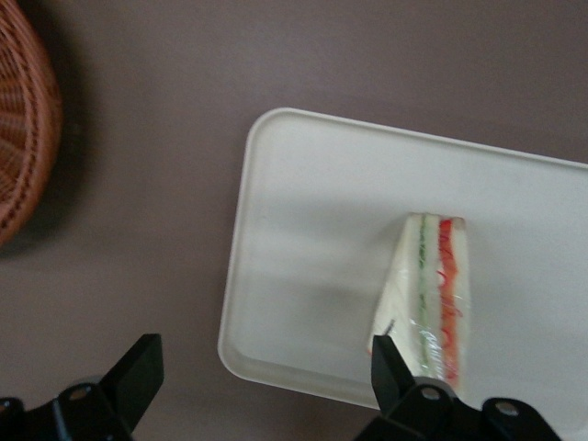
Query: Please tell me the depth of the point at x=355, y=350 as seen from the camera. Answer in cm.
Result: 35 centimeters.
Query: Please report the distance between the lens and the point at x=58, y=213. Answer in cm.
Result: 35 centimeters.
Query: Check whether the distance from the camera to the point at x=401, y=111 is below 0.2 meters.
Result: No.
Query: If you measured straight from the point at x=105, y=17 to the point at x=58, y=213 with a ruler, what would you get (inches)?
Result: 7 inches.
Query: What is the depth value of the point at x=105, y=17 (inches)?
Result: 12 inches.
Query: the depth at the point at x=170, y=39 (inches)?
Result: 12 inches.
